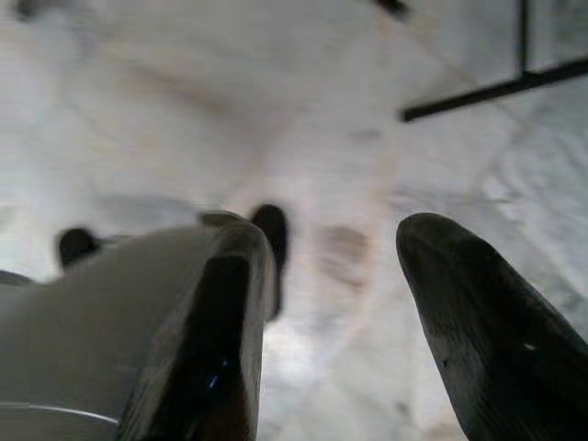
Comparing pixel [341, 304] and pixel [469, 246], the more distant object is pixel [341, 304].
As far as I can tell, pixel [521, 212] is 64.5 centimetres from the camera.
The z-distance from the camera to pixel [19, 238] is 62.5 centimetres.
Comparing pixel [514, 157] and pixel [422, 291], the smaller distance from the camera belongs to pixel [422, 291].
The camera is separated from pixel [401, 161] by 62.5 centimetres.
